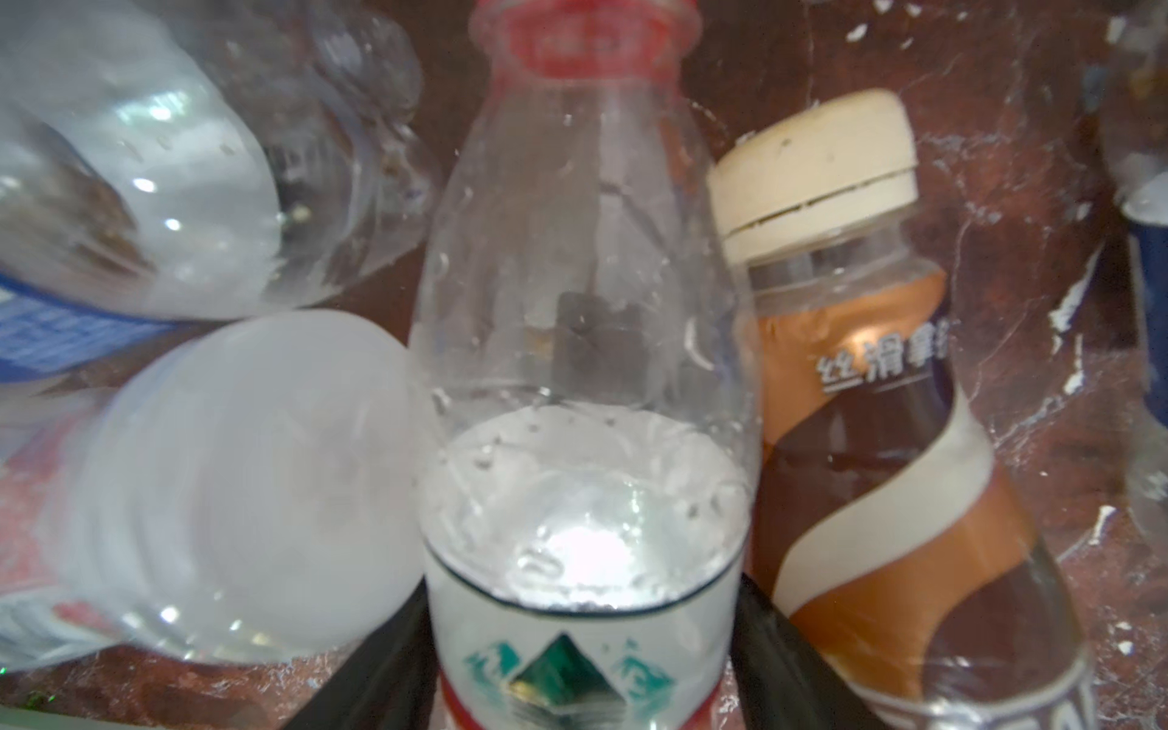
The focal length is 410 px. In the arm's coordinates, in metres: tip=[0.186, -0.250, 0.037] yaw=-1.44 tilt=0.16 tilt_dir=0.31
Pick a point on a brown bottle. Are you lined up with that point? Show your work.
Brown bottle: pixel (886, 443)
Going straight down, the gripper lands at: (584, 510)
Gap right in the picture ≈ 0.052 m
Gap up in the picture ≈ 0.043 m
Picture right, in the arm's axes = (cos(yaw), sin(yaw)) = (cos(-1.44), sin(-1.44)) = (0.130, -0.991)
Picture up, in the arm's axes = (-sin(yaw), cos(yaw)) = (0.991, 0.130)
Move = gap right * picture right + gap up * picture up = 0.052 * (0.130, -0.991) + 0.043 * (0.991, 0.130) = (0.049, -0.046) m
Goal = tip + move = (0.186, -0.250) + (0.049, -0.046) = (0.235, -0.296) m
Distance to move = sqrt(0.049^2 + (-0.046)^2) = 0.067 m
Lined up (within 0.02 m)? 0.067 >= 0.02, so no
